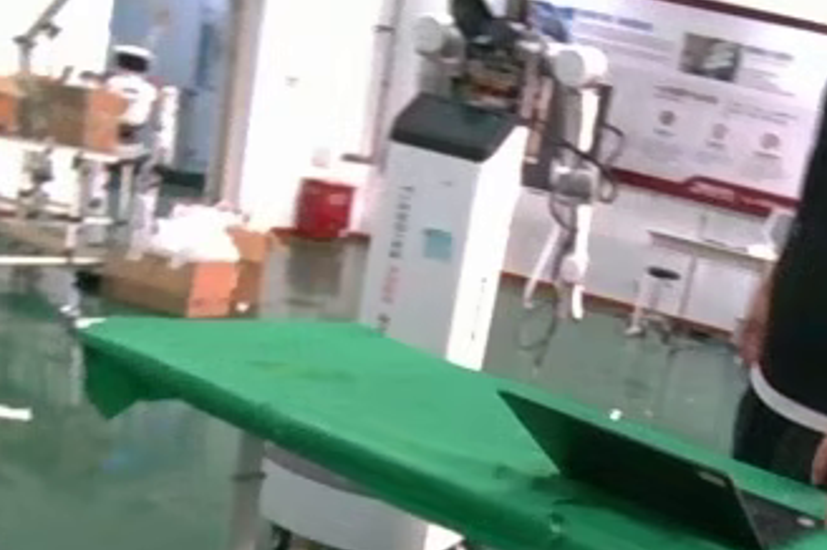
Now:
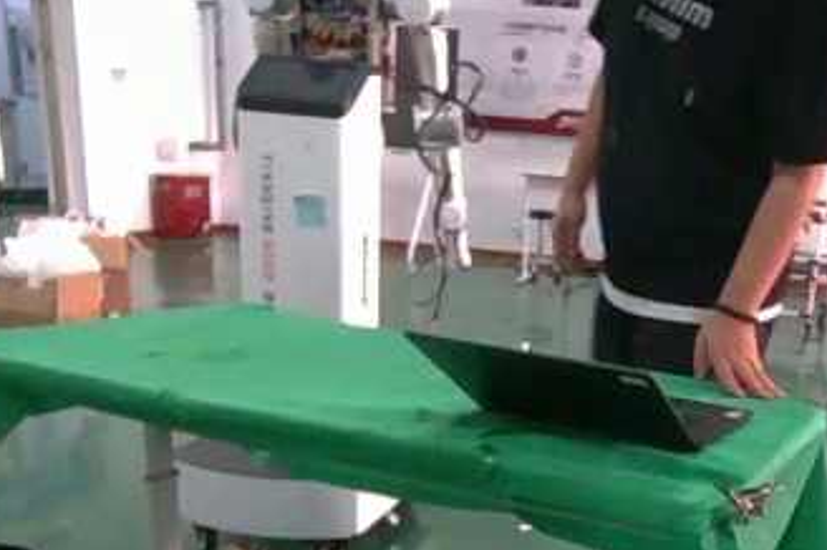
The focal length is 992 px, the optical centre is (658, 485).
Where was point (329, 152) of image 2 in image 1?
[465, 193]
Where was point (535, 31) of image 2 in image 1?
[687, 98]
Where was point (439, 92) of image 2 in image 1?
[580, 150]
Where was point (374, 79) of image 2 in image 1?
[521, 130]
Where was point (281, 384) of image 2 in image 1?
[374, 415]
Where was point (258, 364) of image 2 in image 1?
[357, 390]
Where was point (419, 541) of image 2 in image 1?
out of view
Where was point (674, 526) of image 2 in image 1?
out of view
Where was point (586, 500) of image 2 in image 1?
out of view
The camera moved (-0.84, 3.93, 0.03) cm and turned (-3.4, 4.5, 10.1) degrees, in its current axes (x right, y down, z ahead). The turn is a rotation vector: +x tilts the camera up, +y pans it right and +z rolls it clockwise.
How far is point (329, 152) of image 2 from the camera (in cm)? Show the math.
Same point in image 1: (465, 193)
Lens distortion: small
Without the rotation = (465, 193) rotated by (3.4, -4.5, -10.1) degrees = (323, 169)
Disparity in y = 169 - 152 = 17 px
Pixels from centre = 169 - 485 = -316 px
Depth = (focal length * move down - pixels from centre * move ahead) / disparity = (992 * 3.93 - (-316) * 0.03) / 17 = (3898.56 - (-9.48)) / 17 = 3908.04 / 17 = 229.9 cm
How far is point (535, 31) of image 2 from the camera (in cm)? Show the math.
Same point in image 1: (687, 98)
Lens distortion: small
Without the rotation = (687, 98) rotated by (3.4, -4.5, -10.1) degrees = (534, 35)
Disparity in y = 35 - 31 = 4 px, too small to triangulate
Depth ~ 661.6 cm
